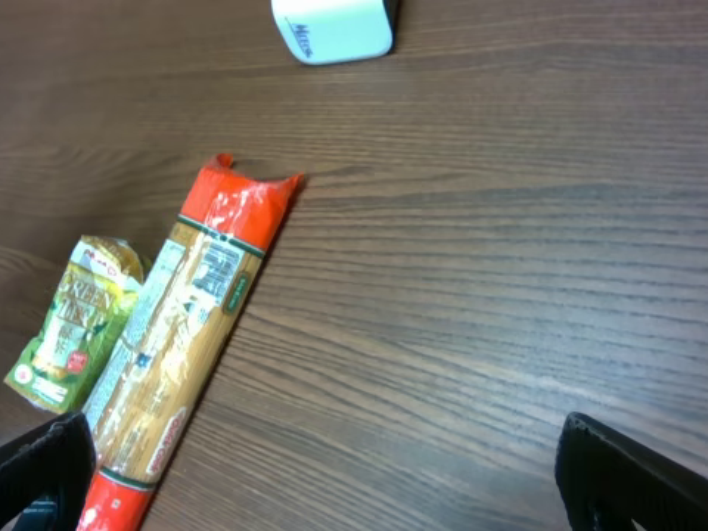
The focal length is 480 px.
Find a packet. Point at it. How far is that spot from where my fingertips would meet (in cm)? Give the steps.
Where the fingertips would meet: at (322, 439), depth ≈ 9.5 cm
Packet: at (64, 359), depth ≈ 35.6 cm
Forward = object depth − fingertip depth = 35.6 − 9.5 = 26.1 cm
Right of the fingertips ≈ -19.4 cm
Down from the fingertips ≈ 3.7 cm
Total distance = √(forward² + right² + down²) = √(26.1² + (-19.4)² + 3.7²) = 32.7 cm
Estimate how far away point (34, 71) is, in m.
0.610
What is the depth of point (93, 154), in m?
0.500
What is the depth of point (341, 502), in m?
0.289
